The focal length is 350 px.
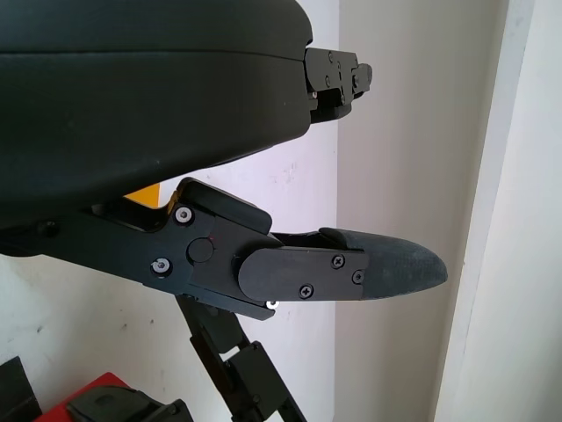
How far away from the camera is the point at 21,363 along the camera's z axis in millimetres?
159

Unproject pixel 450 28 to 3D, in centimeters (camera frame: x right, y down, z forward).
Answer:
(22.1, -23.2, 44.2)

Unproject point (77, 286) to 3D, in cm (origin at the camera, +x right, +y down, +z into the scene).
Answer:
(-10.9, 4.2, 18.3)

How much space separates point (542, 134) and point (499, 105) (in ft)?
0.261

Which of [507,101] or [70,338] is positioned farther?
[507,101]

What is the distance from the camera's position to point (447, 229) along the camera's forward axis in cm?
52.7

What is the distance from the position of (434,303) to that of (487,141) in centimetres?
28.0

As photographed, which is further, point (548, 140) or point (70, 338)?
point (548, 140)

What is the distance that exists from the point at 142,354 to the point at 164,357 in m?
0.028

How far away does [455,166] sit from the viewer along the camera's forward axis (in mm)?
492

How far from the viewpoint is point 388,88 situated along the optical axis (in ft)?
1.639

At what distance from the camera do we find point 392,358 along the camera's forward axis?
0.652 m

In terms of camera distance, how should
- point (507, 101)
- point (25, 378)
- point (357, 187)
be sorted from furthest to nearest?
1. point (357, 187)
2. point (507, 101)
3. point (25, 378)

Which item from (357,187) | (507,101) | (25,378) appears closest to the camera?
(25,378)

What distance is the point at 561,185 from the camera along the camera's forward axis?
465mm

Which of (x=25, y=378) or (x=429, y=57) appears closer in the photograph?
(x=25, y=378)

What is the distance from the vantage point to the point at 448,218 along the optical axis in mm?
520

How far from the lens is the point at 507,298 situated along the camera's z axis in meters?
0.534

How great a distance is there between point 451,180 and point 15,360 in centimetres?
51.8

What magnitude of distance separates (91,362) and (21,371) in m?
0.042

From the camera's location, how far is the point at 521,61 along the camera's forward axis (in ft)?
1.338

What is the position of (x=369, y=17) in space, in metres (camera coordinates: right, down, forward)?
(0.124, -0.267, 0.478)

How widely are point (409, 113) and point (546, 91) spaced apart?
0.163 m
